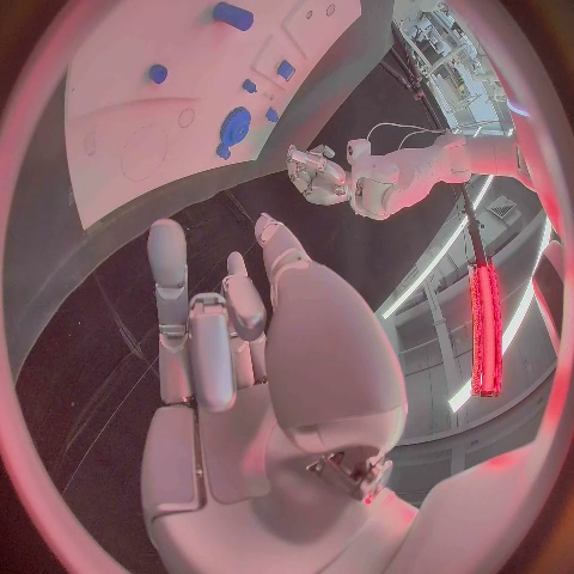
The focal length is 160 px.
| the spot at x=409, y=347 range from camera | 82.8 inches. |
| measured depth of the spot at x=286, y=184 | 36.8 inches. |
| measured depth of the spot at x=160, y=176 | 6.7 inches. |
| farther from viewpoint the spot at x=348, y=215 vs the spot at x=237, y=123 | The spot at x=348, y=215. |
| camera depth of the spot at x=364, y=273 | 42.2 inches. |
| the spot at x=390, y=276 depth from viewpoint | 41.9 inches. |
